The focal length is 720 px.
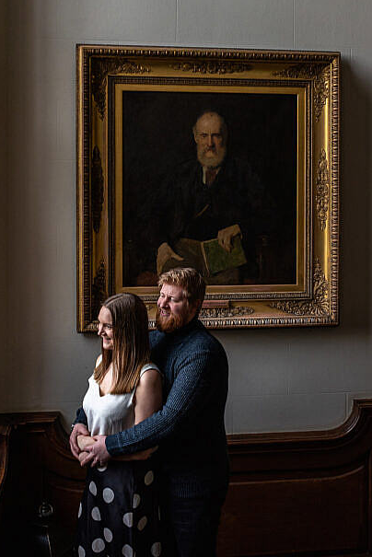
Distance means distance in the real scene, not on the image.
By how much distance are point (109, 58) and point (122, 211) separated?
2.05ft

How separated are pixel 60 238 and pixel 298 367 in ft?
3.90

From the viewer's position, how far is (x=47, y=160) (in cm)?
299

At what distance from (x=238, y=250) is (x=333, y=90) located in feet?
2.59

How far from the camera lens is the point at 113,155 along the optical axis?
3021 mm

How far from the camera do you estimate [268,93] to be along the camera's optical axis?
316 centimetres

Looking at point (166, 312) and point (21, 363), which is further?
point (21, 363)

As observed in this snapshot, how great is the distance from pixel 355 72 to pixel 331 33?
0.20m

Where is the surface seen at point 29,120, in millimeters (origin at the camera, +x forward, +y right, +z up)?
(2975, -648, 651)

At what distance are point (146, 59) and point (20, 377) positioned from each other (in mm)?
1426

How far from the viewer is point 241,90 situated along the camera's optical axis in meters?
3.14

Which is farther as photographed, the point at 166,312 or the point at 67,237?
the point at 67,237

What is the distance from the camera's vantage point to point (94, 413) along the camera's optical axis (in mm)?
2402

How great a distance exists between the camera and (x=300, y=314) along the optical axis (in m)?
3.17

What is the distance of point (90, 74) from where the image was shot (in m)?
2.98

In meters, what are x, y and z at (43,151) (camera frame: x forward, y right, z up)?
(2.98, -0.59, 0.52)

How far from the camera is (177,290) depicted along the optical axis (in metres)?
2.43

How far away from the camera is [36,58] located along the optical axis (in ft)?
9.78

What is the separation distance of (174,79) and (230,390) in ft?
4.43

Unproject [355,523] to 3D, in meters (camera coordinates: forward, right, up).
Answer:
(3.23, 0.77, -1.11)

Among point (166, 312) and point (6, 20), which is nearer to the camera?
point (166, 312)
